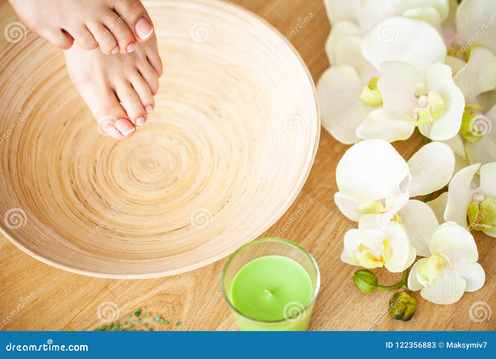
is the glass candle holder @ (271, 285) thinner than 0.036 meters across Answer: No.
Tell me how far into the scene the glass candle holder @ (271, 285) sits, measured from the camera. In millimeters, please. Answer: 540 millimeters.
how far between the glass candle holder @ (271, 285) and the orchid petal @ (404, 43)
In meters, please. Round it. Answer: 0.23 meters.
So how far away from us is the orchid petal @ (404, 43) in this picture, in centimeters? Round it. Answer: 60 centimeters.
